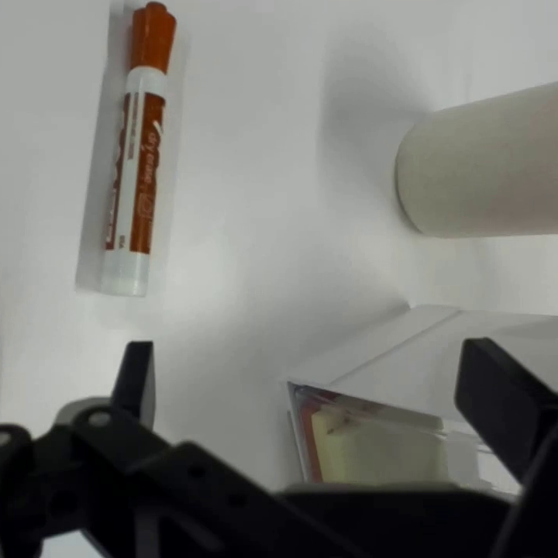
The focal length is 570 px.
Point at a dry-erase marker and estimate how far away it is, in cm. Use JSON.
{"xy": [140, 160], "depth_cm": 22.1}
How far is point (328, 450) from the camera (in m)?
0.277
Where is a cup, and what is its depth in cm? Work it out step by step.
Position in the image: (510, 163)
Edge pixels: (517, 91), (524, 234)
Apparent size = √((524 - 517)² + (234 - 91)²) = 143 px
Real size ≈ 7.4 cm
Distance = focal length × real size / apparent size = 570 × 7.4 / 143 = 29.5 cm
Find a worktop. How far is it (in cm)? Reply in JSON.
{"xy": [270, 116], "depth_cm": 28.2}
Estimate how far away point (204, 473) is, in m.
0.091
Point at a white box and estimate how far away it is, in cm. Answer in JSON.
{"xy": [421, 361], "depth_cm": 27.1}
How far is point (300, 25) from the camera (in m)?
0.292
